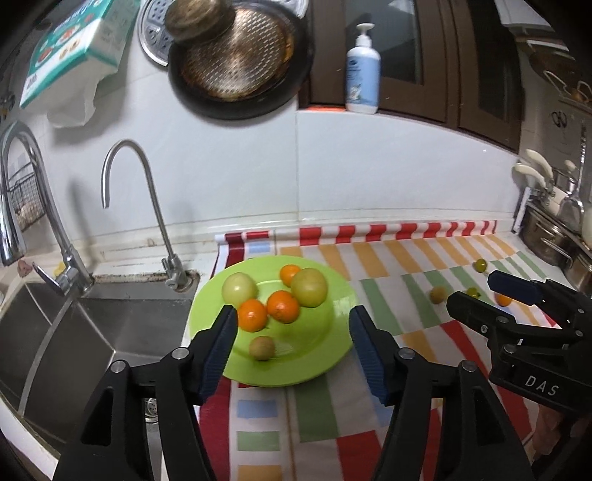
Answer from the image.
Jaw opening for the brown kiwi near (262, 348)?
28mm
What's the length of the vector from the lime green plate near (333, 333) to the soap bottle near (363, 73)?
412mm
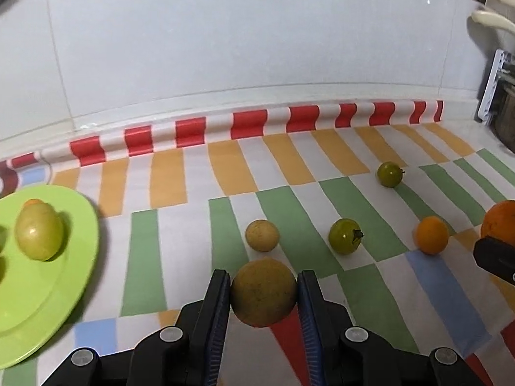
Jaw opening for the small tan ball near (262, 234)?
27mm
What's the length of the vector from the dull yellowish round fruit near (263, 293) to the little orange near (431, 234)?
192mm
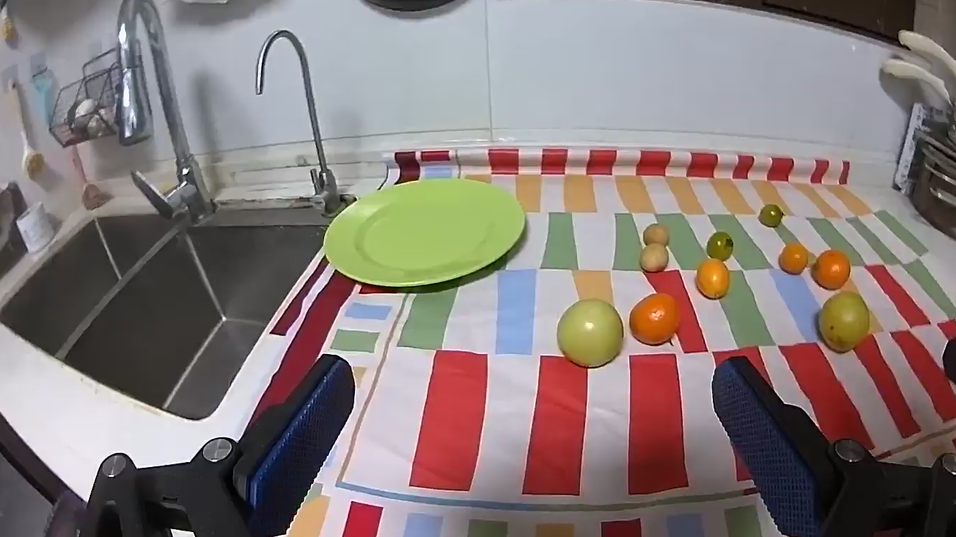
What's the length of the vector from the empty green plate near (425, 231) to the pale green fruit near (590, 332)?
250mm
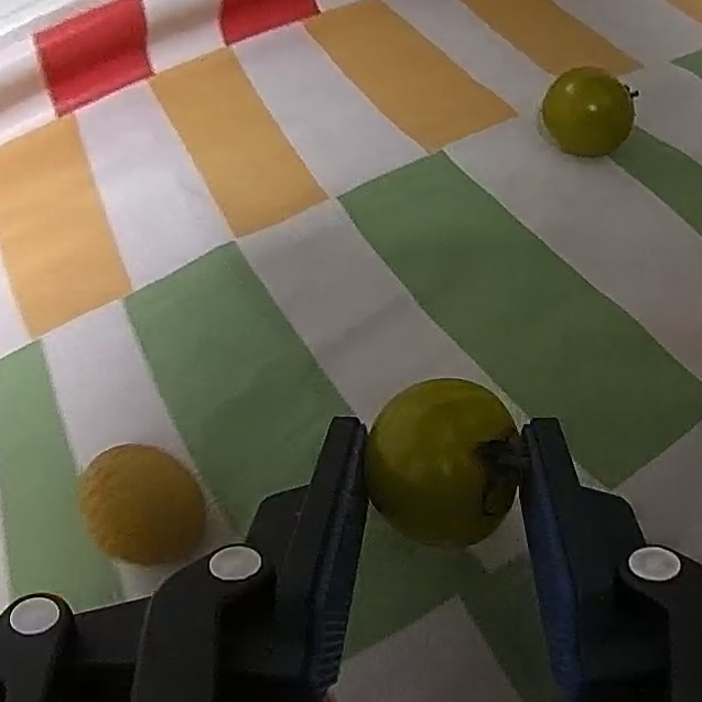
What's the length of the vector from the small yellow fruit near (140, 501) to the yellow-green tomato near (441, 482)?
61mm
